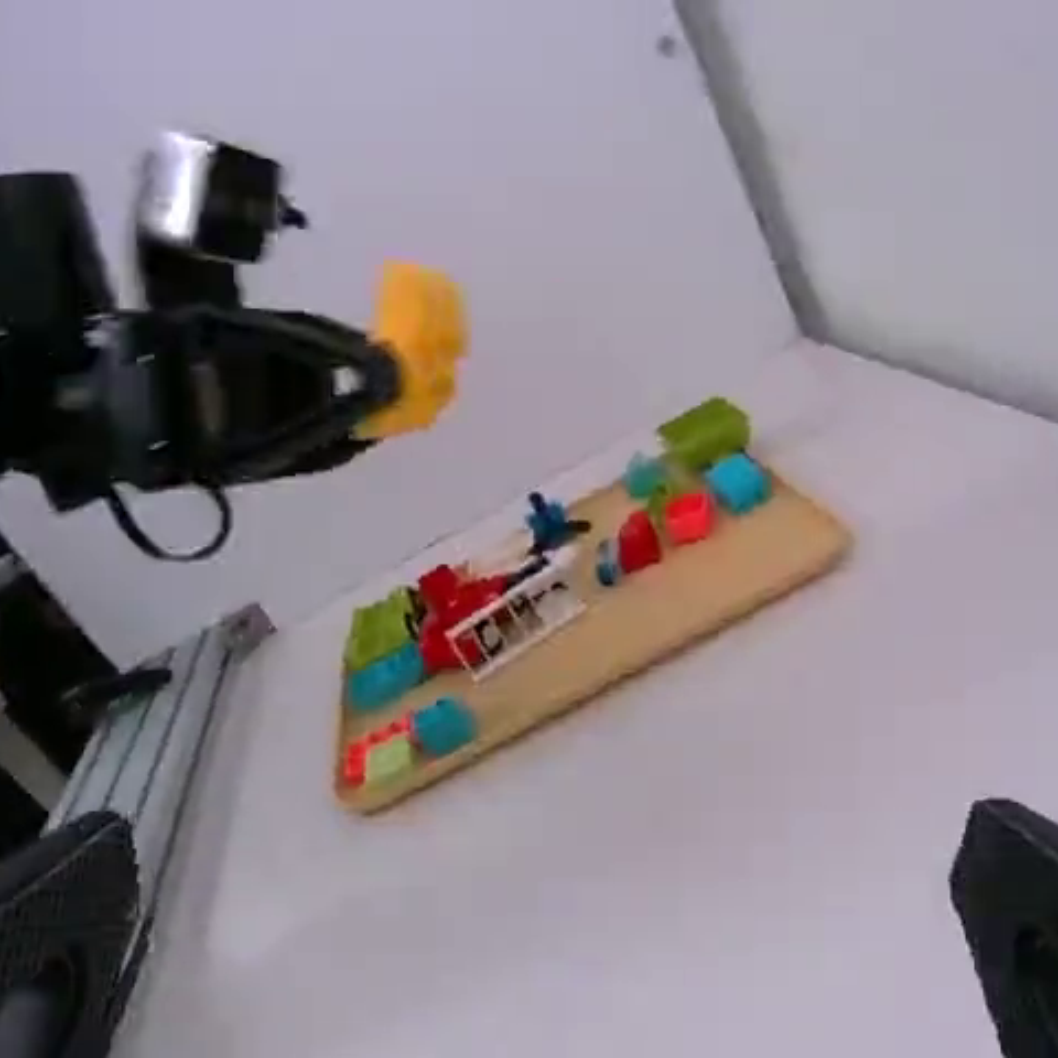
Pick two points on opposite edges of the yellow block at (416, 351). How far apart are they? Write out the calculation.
Actual size ≈ 6.1 cm
Endpoints: (404, 430), (430, 269)
Apparent size = √((430 - 404)² + (430 - 269)²) = 163 px
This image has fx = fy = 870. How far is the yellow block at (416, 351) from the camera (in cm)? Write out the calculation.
Distance from the camera = focal length · actual size / apparent size = 870 · 6.1 / 163 = 32.6 cm
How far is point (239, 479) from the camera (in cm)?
31.2
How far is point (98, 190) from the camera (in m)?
0.728
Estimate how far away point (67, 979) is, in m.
0.083
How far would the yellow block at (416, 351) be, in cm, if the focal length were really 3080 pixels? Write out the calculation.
Distance from the camera = focal length · actual size / apparent size = 3080 · 6.1 / 163 = 115.3 cm
